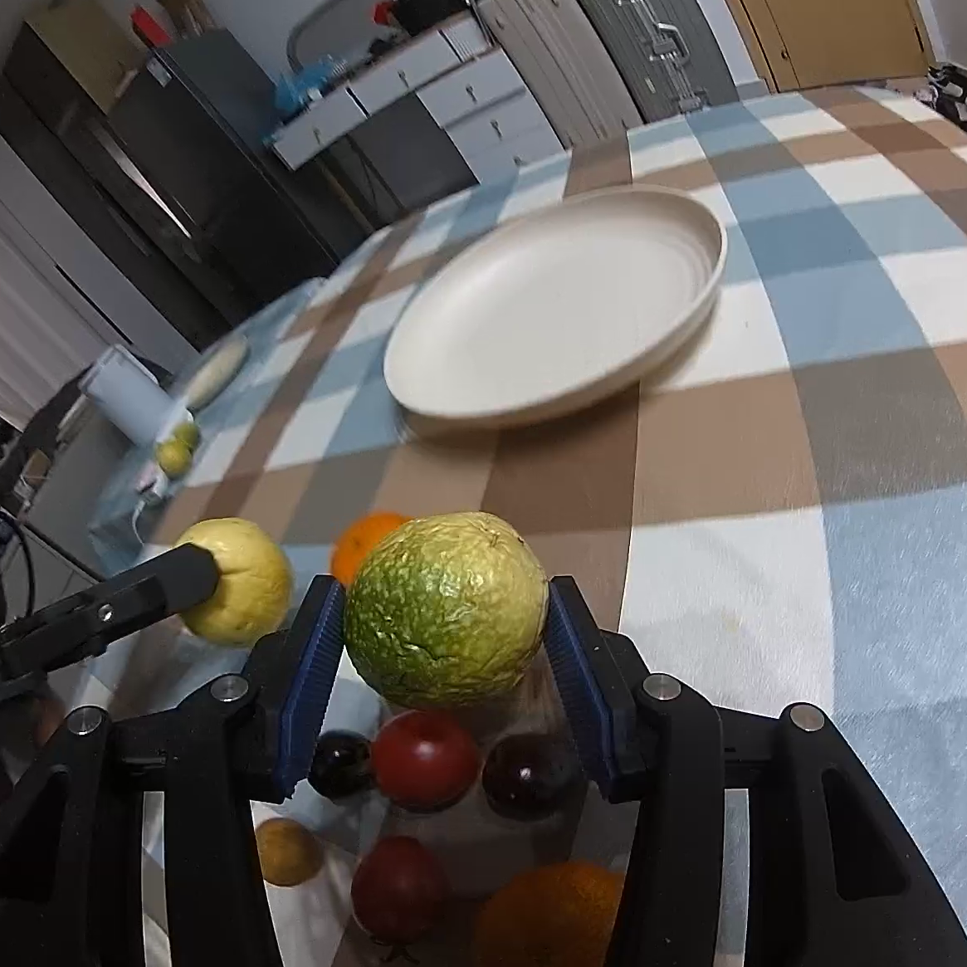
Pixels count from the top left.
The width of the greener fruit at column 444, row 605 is 0.042 m.
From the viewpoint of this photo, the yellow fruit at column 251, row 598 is 0.166 m away.
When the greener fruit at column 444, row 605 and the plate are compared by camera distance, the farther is the plate.
